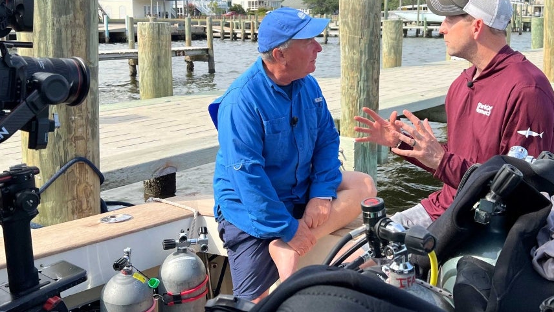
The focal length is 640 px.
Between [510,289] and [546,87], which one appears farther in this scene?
[546,87]

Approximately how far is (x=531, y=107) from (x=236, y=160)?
141 cm

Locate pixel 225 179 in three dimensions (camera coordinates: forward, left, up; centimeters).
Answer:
(320, 26, -12)

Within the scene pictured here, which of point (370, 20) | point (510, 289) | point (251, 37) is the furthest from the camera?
point (251, 37)

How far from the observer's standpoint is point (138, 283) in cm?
273

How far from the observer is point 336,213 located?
335 cm

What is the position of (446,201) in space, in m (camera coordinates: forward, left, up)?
(3.18, -0.85, -0.23)

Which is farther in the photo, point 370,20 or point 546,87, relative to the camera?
point 370,20

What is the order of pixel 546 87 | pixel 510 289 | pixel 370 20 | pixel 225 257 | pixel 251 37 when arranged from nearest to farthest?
pixel 510 289
pixel 546 87
pixel 225 257
pixel 370 20
pixel 251 37

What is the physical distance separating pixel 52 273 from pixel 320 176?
5.41 feet

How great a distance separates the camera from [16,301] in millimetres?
1858

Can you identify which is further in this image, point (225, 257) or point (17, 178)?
point (225, 257)

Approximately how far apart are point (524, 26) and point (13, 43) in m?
62.6

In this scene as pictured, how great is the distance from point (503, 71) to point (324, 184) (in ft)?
3.52

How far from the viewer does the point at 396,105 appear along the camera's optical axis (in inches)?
334

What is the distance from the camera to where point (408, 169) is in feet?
36.2

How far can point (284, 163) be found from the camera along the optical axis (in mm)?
3273

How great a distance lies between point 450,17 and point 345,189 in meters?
1.11

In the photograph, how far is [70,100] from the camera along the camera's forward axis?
6.62 ft

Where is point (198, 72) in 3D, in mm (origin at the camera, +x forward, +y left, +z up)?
(23164, 2823, 2986)

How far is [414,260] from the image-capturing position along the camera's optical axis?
2.07m

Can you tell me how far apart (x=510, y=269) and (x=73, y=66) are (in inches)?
56.7

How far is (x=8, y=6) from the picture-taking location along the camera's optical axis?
1948 millimetres
